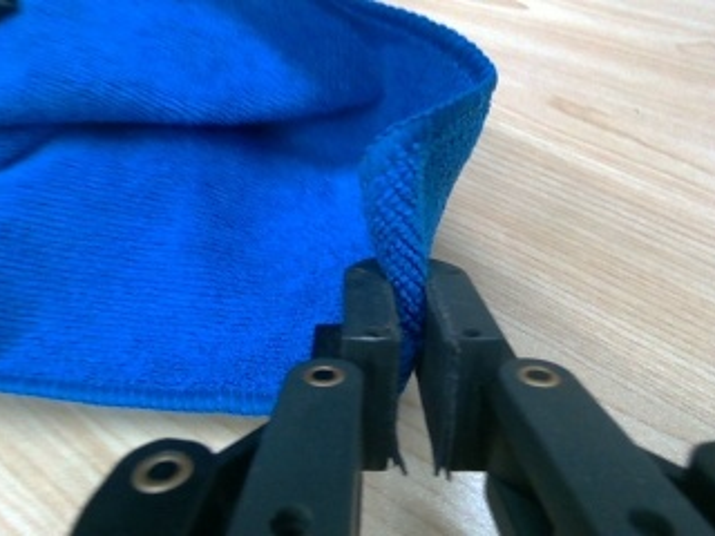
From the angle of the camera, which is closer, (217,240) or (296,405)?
(296,405)

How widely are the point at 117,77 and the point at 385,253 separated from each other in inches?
4.07

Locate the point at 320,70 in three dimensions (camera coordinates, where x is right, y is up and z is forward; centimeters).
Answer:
(-1.1, 6.1, 15.0)

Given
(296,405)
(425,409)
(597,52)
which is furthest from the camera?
(597,52)

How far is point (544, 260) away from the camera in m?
0.144

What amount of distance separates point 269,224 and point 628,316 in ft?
0.347

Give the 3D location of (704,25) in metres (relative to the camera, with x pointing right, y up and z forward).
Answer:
(0.143, 0.100, 0.198)

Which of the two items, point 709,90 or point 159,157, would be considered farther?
point 709,90

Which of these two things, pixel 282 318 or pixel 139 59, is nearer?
pixel 282 318

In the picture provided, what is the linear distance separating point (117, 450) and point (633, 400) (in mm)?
128

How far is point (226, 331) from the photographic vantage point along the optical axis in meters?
0.121

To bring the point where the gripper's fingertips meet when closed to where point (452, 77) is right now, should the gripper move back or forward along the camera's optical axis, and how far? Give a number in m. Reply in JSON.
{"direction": "forward", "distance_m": 0.020}

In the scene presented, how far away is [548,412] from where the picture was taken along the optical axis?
0.061 m

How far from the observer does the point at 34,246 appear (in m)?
0.130

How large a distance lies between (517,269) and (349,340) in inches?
3.30

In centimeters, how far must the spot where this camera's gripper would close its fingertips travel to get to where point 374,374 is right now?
3.9

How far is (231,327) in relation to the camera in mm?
122

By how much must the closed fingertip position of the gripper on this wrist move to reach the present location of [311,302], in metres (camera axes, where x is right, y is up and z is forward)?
(-0.021, -0.002, 0.013)

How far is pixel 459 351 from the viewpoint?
0.074m

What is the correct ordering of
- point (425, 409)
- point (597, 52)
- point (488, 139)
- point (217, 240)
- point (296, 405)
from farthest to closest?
point (597, 52), point (488, 139), point (217, 240), point (425, 409), point (296, 405)

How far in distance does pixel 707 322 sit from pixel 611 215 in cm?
4.1

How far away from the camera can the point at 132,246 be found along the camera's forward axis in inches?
5.41

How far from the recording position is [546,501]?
5.3 cm

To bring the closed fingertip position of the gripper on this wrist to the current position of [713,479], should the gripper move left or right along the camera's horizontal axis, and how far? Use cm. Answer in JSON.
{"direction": "right", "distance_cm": 3.0}

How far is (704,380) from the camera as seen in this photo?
12.2 cm

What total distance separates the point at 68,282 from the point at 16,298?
0.012 meters

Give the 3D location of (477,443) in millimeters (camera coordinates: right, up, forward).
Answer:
(19, -28, 76)
